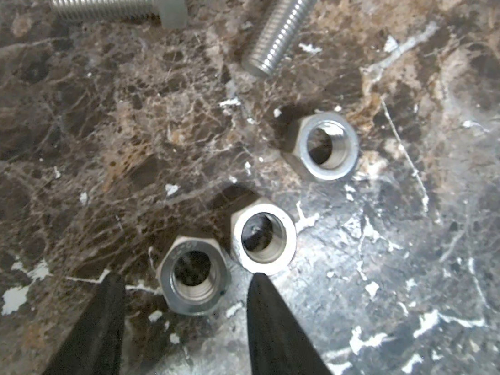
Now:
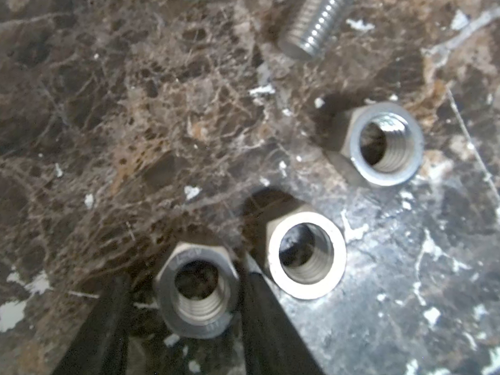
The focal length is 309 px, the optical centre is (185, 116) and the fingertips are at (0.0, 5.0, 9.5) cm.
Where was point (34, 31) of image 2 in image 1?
[36, 53]
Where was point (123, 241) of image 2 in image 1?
[113, 232]
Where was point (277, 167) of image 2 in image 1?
[243, 167]
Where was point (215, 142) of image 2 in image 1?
[191, 146]
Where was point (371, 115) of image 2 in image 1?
[316, 122]
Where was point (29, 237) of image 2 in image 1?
[30, 231]
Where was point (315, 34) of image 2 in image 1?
[270, 57]
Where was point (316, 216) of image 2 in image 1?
[271, 207]
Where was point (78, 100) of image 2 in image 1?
[74, 112]
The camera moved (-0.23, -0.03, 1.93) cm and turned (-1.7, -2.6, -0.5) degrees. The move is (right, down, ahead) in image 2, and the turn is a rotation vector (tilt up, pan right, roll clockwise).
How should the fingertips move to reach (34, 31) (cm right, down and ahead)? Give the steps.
Same point in image 1: (36, 53)
Lens distortion: small
Corrected for the turn = (36, 53) rotated by (1.7, 2.6, 0.5) degrees = (53, 44)
Shift in x = 53 - 34 = 19 px
Pixels from centre = 53 - 185 = -132 px
Depth = (focal length * move right - pixels from centre * move ahead) / shift = (309 * (-0.23) - (-132) * 1.93) / 19 = (-71.07 - (-254.76)) / 19 = 183.69 / 19 = 9.7 cm
Right of the camera ≈ -4.7 cm
Down from the camera ≈ -2.5 cm
From the fingertips = (right, down, depth) - fingertips = (-4.7, -2.5, 9.7) - (0.0, 5.0, 9.5) = (-4.7, -7.5, 0.2) cm
Would the fingertips close on that exact spot? no
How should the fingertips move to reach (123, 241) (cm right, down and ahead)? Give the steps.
Same point in image 1: (113, 232)
Lens distortion: small
Corrected for the turn = (113, 232) rotated by (1.7, 2.6, 0.5) degrees = (127, 220)
Shift in y = 220 - 241 = -21 px
Pixels from centre = 220 - 116 = 104 px
Depth = (focal length * move down - pixels from centre * move ahead) / shift = (309 * (-0.03) - 104 * 1.93) / (-21) = (-9.27 - 200.72) / (-21) = -209.99 / (-21) = 10.0 cm
Right of the camera ≈ -2.0 cm
Down from the camera ≈ 3.8 cm
From the fingertips = (right, down, depth) - fingertips = (-2.0, 3.8, 10.0) - (0.0, 5.0, 9.5) = (-2.0, -1.2, 0.5) cm
Would the fingertips close on that exact spot? maybe
